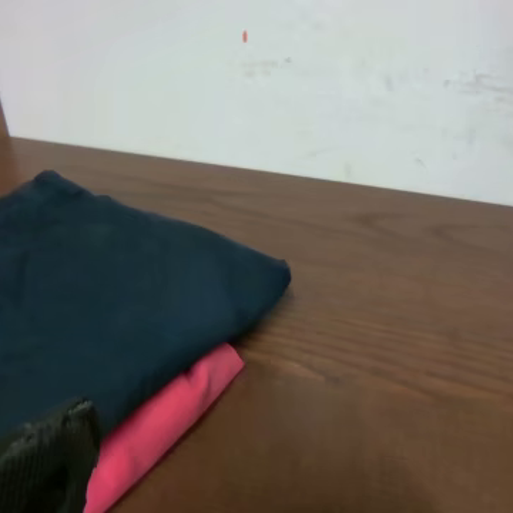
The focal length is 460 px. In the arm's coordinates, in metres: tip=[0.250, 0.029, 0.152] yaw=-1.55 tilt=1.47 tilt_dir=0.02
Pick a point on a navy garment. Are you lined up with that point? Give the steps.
Navy garment: pixel (30, 321)
Going straight down, the gripper lands: below the picture
Offset right in the picture ≈ -0.148 m
Offset up in the picture ≈ 0.130 m
Picture right, in the arm's axes = (cos(yaw), sin(yaw)) = (cos(-1.55), sin(-1.55)) = (0.021, -1.000)
Picture up, in the arm's axes = (-sin(yaw), cos(yaw)) = (1.000, 0.021)
Move = offset right × picture right + offset up × picture up = -0.148 × (0.021, -1.000) + 0.130 × (1.000, 0.021) = (0.127, 0.151) m
Goal = tip + move = (0.250, 0.029) + (0.127, 0.151) = (0.377, 0.180) m
Length of the move = √(0.127² + 0.151²) = 0.197 m
Lined up (within 0.02 m)? 0.197 ≥ 0.02, so no
